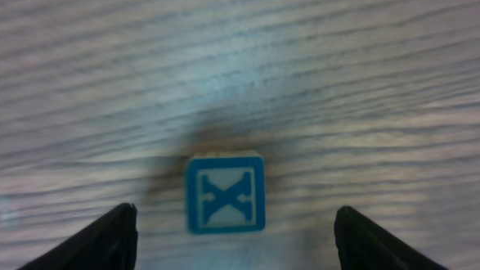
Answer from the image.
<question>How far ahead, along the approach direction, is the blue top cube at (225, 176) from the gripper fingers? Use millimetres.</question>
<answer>I'd say 12 millimetres.</answer>
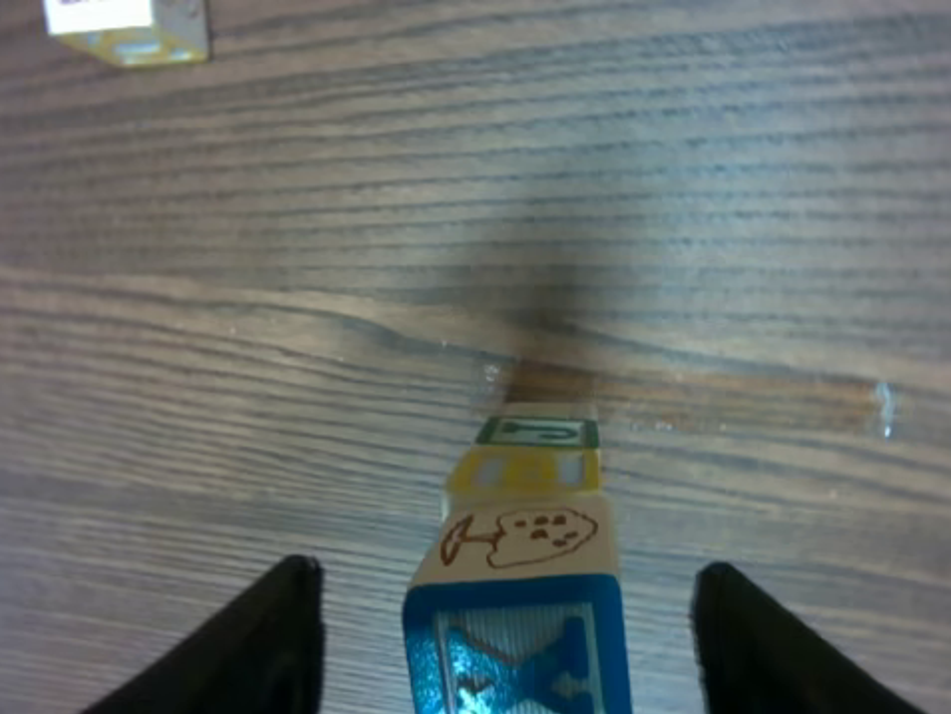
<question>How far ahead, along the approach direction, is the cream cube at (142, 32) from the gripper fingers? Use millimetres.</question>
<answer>I'd say 129 millimetres.</answer>
